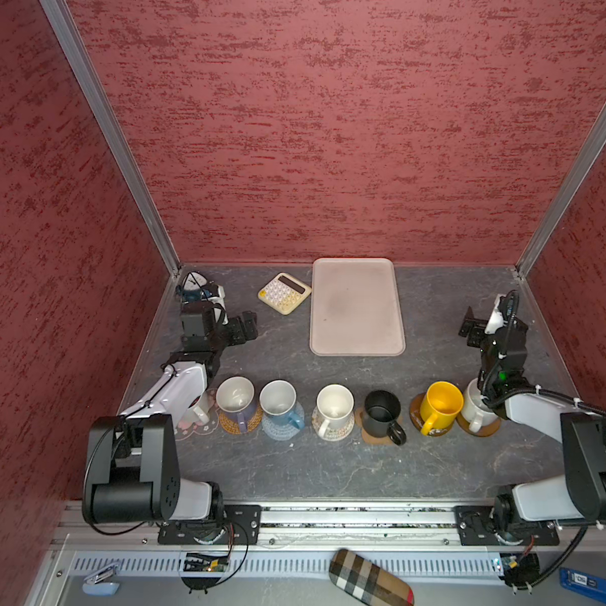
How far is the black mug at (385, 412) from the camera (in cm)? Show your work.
True span ≈ 10.6 cm
Edge pixels: (385, 390), (385, 435)
Span in the image = 435 - 390 = 45 px
Focal length ≈ 370 px
Depth = focal length * true span / span in the image = 370 * 10.6 / 45 = 87.2 cm
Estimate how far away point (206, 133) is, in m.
0.916
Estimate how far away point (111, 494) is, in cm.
43.4
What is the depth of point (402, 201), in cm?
106.7
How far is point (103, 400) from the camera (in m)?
0.911
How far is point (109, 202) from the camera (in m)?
0.927
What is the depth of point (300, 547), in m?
0.738
